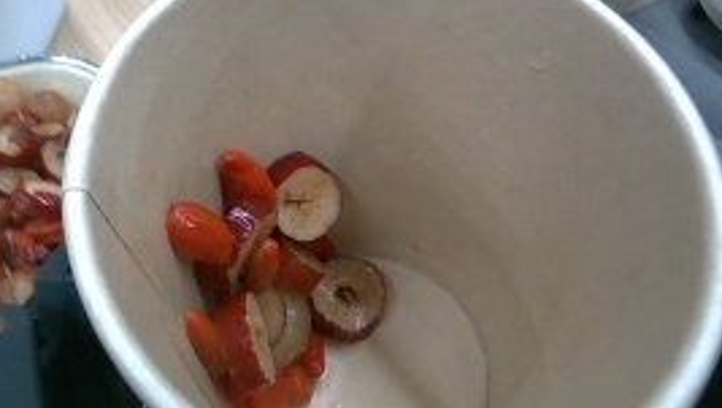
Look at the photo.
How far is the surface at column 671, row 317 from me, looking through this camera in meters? About 0.073 m
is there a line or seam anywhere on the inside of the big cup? yes, a thin dark seam runs down the left side of its inner wall.
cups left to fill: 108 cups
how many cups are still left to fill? there are 108 cups left to fill.
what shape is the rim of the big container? round, with a curled edge
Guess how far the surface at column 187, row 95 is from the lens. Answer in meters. About 0.092 m
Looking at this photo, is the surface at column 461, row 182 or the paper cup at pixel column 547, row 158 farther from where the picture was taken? The surface at column 461, row 182
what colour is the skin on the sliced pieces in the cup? dark red
